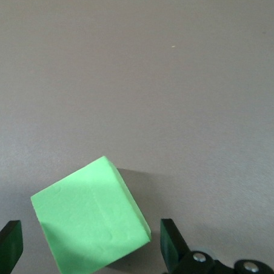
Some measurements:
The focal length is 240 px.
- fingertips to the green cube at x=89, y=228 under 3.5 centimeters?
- Yep.
